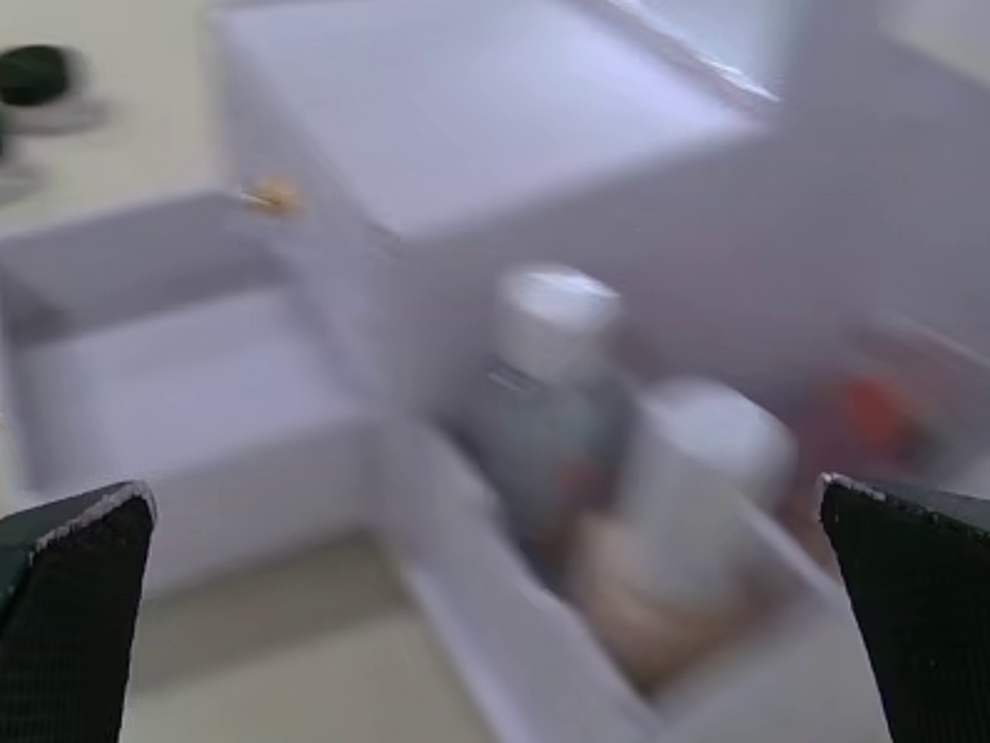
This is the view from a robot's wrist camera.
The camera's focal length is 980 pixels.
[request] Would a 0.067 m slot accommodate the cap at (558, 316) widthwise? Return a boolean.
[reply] true
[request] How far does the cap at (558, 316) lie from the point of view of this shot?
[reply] 23.2 cm
